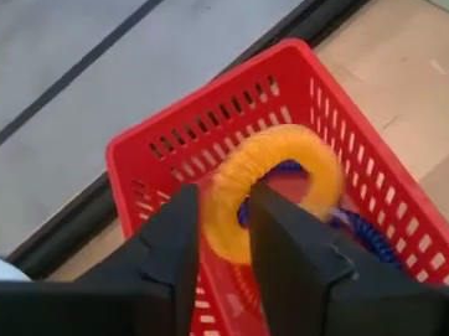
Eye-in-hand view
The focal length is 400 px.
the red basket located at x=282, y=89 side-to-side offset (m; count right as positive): 0.039
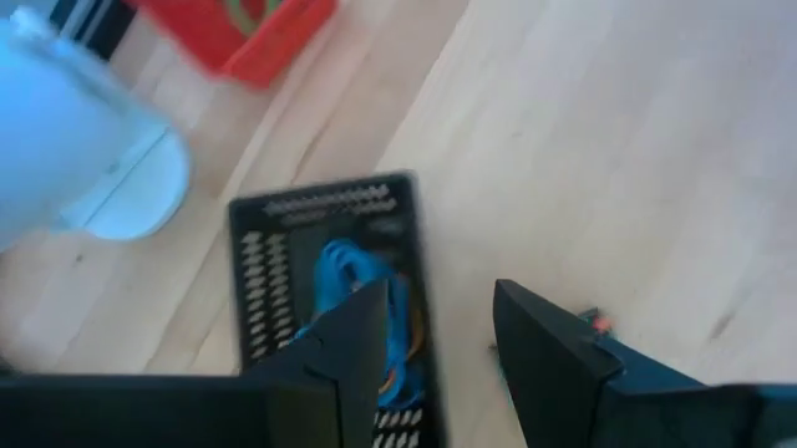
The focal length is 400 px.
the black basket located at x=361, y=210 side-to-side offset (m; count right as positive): -0.037
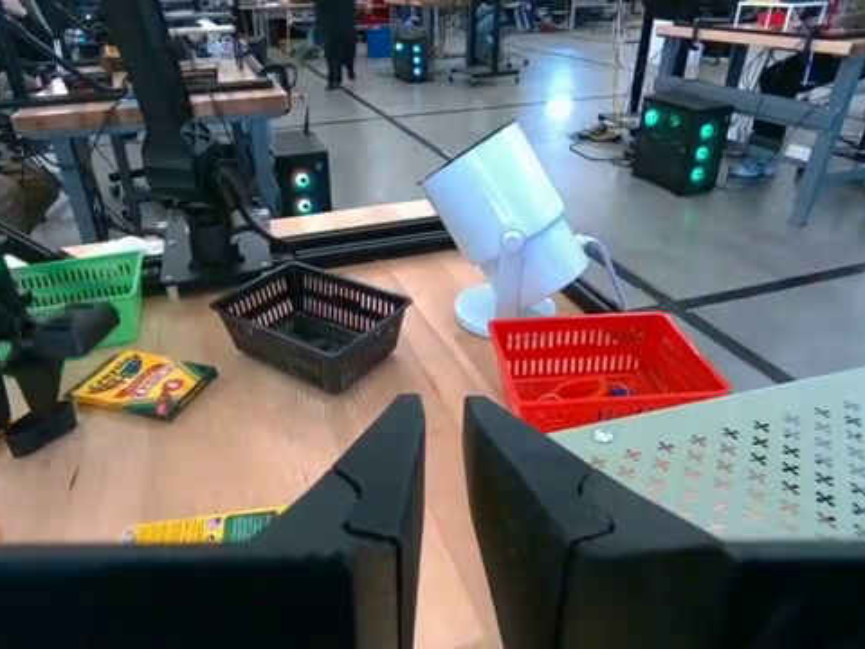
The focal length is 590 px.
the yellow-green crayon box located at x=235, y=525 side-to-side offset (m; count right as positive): -0.112
